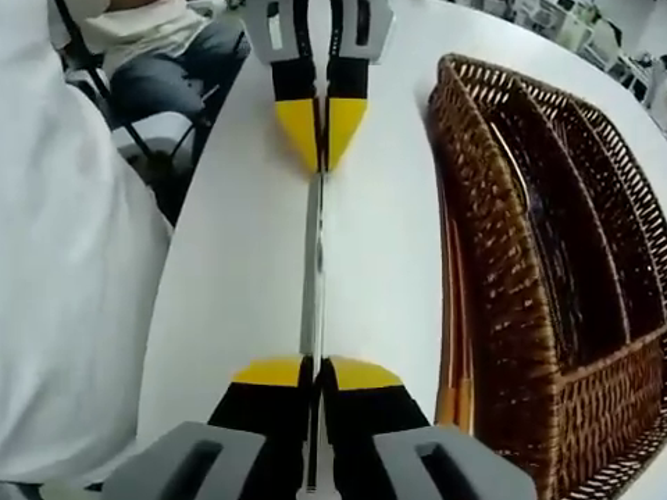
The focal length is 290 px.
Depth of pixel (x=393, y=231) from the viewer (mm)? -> 176 mm.
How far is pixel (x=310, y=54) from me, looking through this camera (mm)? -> 129 mm.
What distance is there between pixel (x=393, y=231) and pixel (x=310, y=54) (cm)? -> 11.2 cm.
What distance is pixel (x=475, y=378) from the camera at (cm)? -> 13.6 cm.
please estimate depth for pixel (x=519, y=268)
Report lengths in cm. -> 12.3 cm.
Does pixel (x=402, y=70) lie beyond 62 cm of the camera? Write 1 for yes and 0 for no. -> 0
